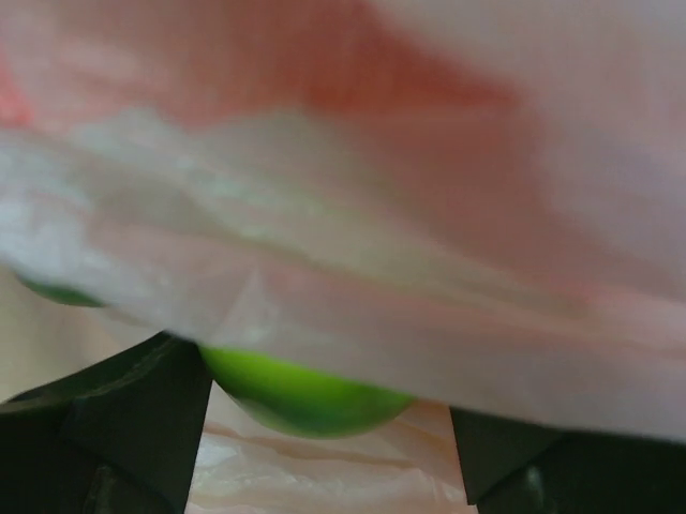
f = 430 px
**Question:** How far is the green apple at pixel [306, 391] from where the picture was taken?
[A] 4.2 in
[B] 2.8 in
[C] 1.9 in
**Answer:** A

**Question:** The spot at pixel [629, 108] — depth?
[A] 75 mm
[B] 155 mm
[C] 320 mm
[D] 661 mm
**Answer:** B

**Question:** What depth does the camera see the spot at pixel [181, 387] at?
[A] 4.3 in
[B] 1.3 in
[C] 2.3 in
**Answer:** A

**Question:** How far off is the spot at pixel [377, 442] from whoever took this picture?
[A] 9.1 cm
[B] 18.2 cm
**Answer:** B

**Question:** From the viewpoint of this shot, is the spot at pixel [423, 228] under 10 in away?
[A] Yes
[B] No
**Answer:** A

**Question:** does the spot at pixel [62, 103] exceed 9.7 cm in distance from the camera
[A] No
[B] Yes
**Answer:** B

